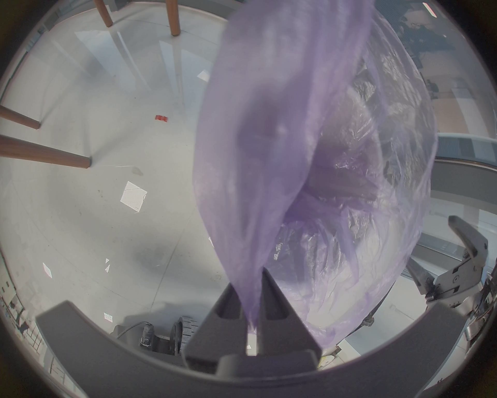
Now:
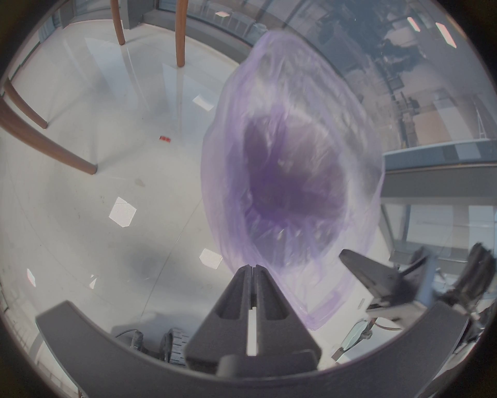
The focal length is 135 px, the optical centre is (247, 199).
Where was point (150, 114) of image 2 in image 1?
[143, 92]
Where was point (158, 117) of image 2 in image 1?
[153, 94]
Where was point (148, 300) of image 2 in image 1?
[157, 291]
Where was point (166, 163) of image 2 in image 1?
[164, 146]
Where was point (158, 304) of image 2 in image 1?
[168, 294]
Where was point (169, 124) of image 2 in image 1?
[166, 101]
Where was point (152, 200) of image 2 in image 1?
[153, 190]
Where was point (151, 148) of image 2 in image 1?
[147, 131]
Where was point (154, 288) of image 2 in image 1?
[162, 279]
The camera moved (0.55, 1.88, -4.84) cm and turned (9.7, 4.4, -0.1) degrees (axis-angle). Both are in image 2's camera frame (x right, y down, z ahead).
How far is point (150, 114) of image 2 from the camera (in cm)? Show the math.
Match in image 1: (143, 92)
Lens distortion: too large to triangulate
Depth by eye ~ 28.3 cm
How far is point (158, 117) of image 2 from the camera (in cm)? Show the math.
Match in image 1: (153, 94)
Lens distortion: too large to triangulate
Depth by eye ~ 29.3 cm
